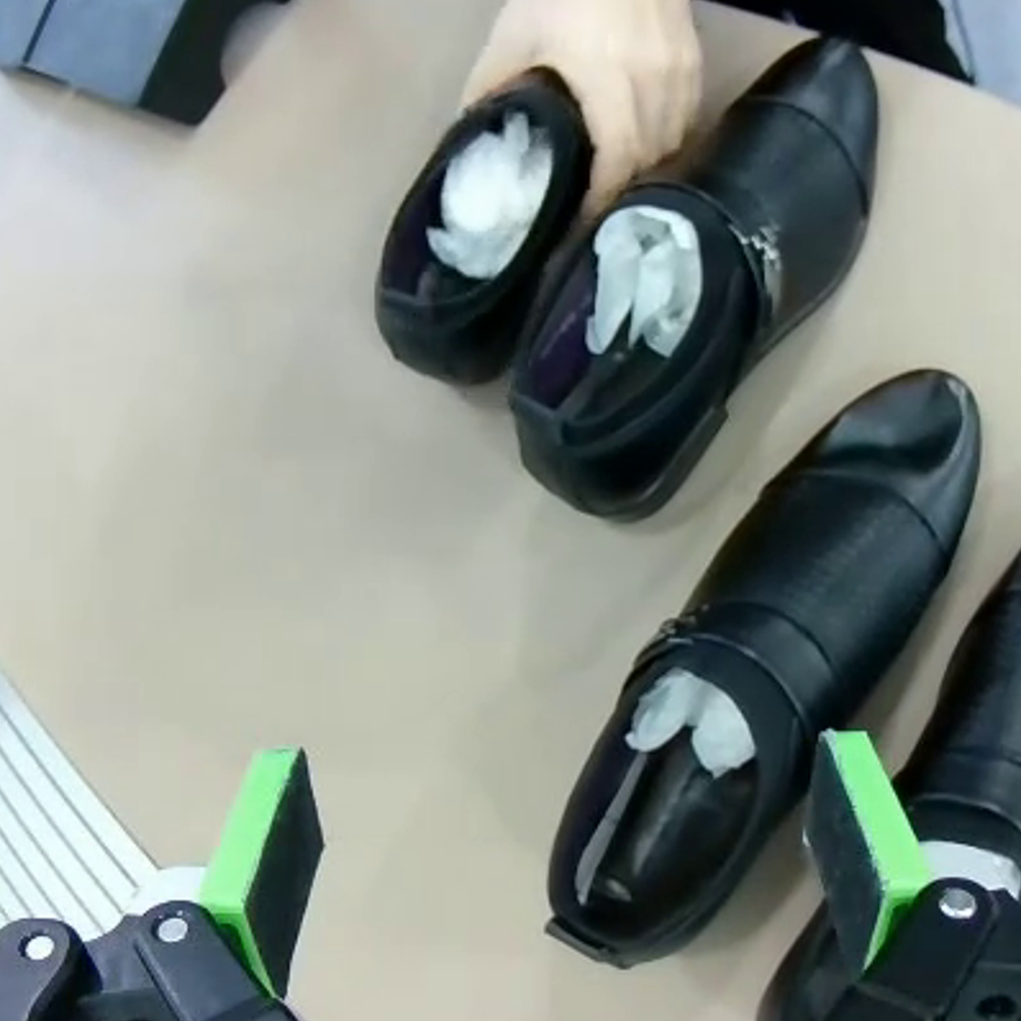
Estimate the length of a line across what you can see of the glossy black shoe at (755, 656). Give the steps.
Real size ≈ 7.0 cm
Edges: (686, 609), (845, 717)
Size in the image = √((845 − 686)² + (717 − 609)²) = 192 px
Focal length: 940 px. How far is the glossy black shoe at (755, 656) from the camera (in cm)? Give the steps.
Depth = focal length × real size ÷ size in the image = 940 × 7.0 ÷ 192 = 34.3 cm
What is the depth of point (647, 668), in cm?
32.9
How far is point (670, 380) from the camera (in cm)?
36.3
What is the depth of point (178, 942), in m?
0.088
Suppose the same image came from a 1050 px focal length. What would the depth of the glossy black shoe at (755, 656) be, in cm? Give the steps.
Depth = focal length × real size ÷ size in the image = 1050 × 7.0 ÷ 192 = 38.3 cm
